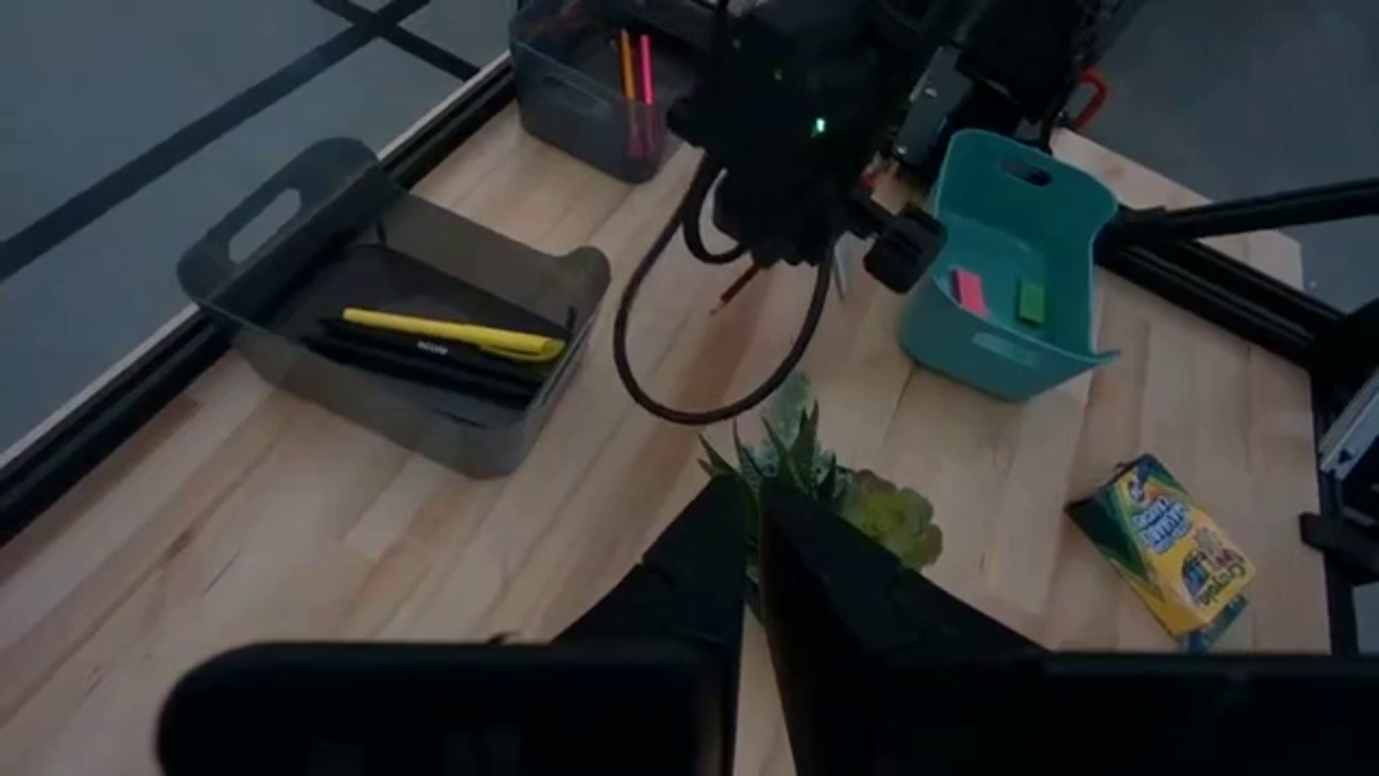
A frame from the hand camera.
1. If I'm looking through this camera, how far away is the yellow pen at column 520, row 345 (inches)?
~17.4in
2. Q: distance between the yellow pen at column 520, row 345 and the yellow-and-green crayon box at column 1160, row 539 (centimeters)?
~43.7cm
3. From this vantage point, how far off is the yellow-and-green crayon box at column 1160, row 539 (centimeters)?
~45.7cm
